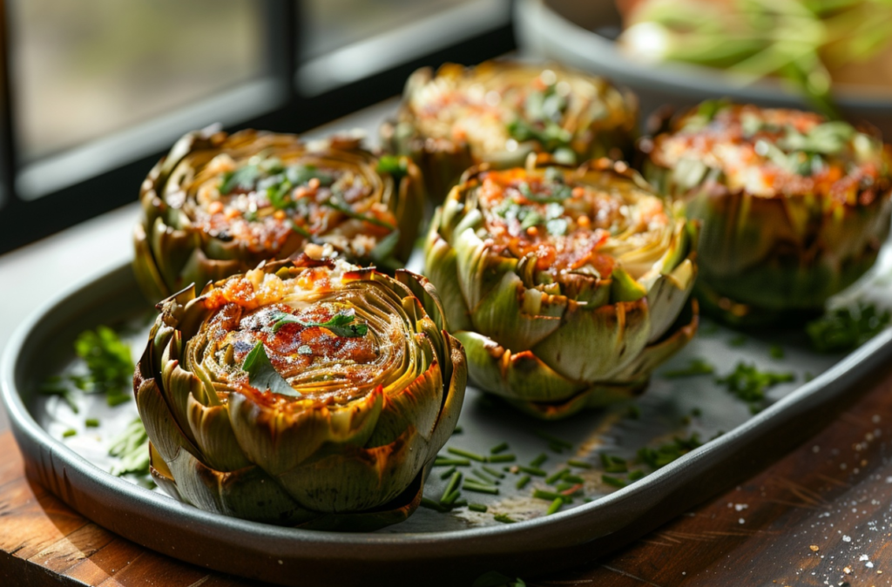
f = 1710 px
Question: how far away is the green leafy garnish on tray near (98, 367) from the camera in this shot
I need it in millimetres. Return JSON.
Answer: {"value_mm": 554}

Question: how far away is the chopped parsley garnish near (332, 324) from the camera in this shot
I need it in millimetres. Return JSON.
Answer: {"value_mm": 482}

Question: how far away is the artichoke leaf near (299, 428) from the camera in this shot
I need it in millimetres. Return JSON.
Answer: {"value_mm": 450}

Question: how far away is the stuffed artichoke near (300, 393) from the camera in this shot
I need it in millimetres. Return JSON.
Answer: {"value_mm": 463}

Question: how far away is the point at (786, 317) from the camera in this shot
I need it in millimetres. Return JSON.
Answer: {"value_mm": 605}

